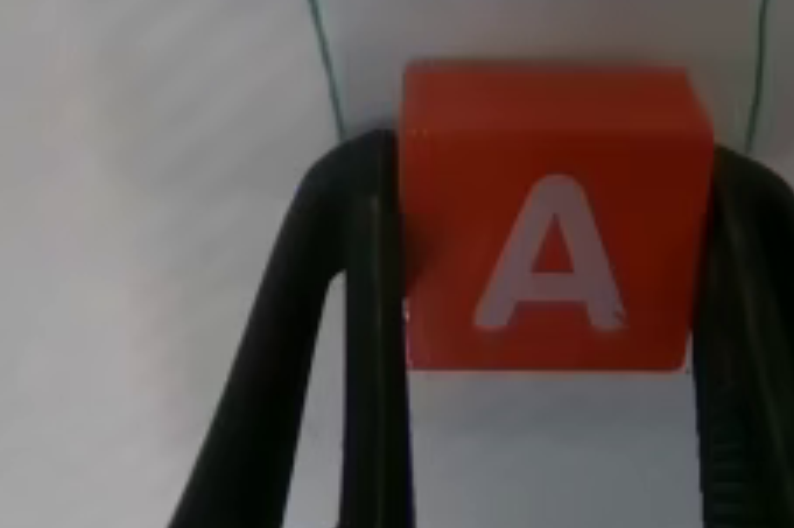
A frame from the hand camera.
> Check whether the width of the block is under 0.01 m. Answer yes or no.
No
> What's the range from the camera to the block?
~0.105 m
